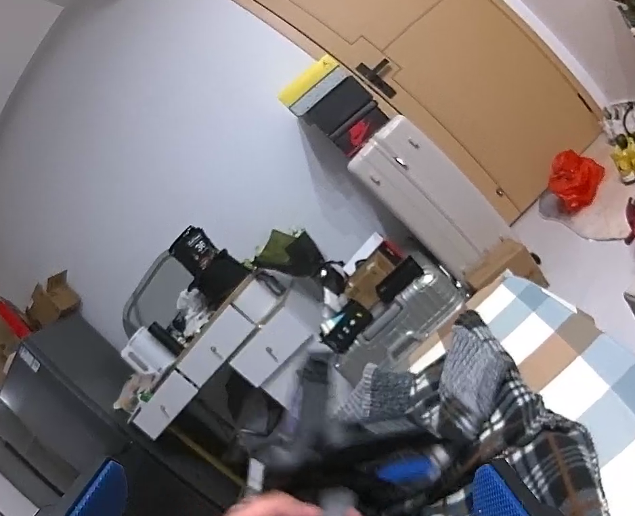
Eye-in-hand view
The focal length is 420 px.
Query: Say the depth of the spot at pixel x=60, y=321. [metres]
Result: Around 1.979 metres.
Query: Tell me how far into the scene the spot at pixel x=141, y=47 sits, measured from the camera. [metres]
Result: Around 1.847 metres.
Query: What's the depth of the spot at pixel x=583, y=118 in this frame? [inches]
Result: Around 66.6 inches.
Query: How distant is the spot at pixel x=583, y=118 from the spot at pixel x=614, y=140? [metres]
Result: Around 0.378 metres.
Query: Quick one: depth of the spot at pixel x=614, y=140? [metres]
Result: Around 1.380 metres.
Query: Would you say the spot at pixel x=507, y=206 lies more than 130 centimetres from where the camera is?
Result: Yep.
